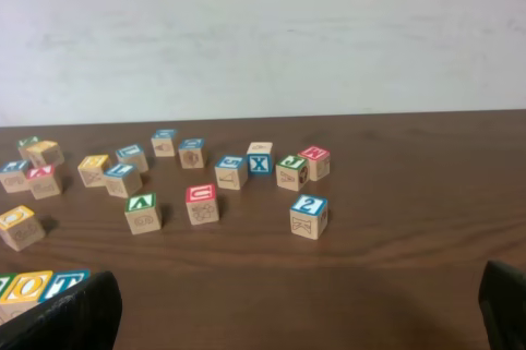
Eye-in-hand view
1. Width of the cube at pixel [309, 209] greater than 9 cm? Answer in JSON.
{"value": false}
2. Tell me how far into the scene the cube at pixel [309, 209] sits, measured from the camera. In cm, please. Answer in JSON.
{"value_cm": 34.4}
